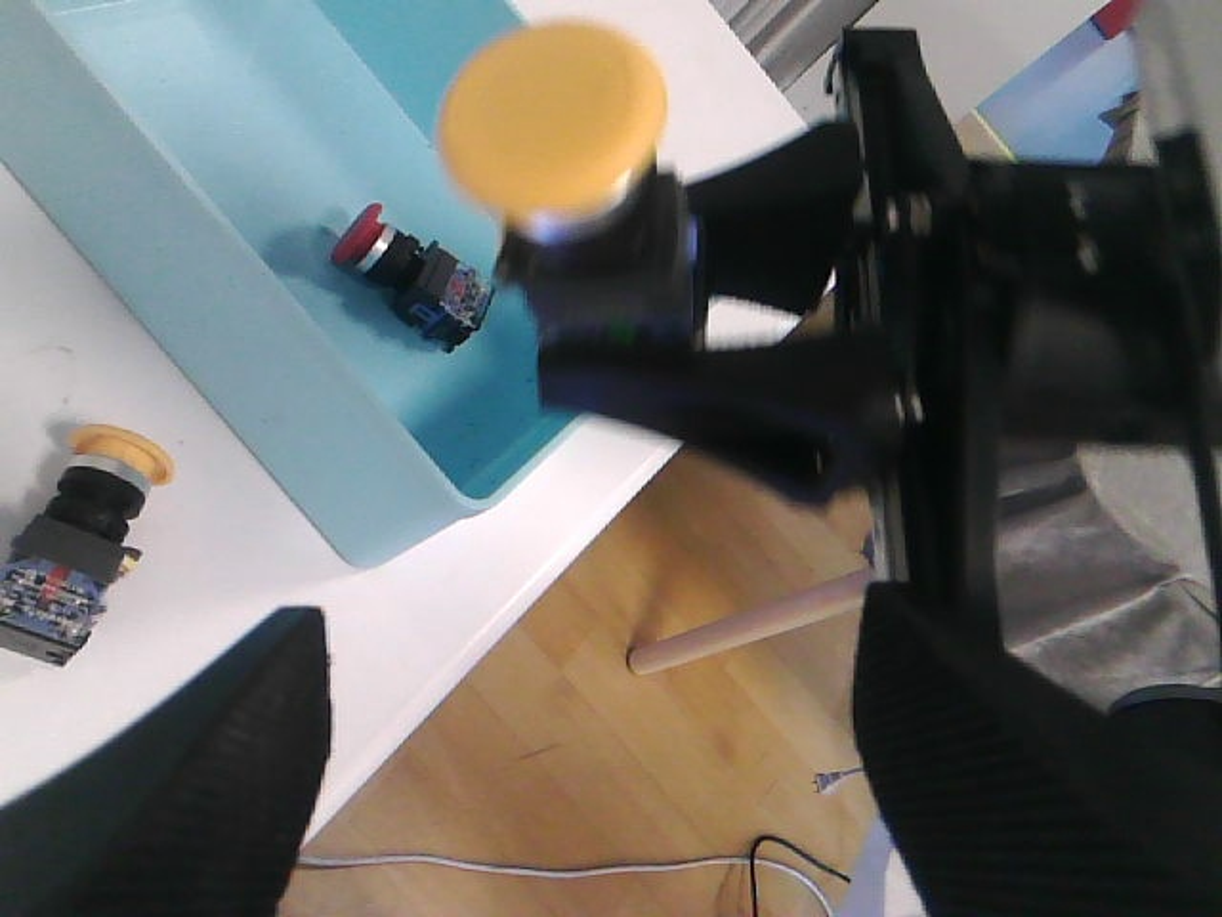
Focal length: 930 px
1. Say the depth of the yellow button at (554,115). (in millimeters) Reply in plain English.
144 mm, roughly.
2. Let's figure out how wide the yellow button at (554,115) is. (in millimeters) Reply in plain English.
The yellow button at (554,115): about 36 mm.
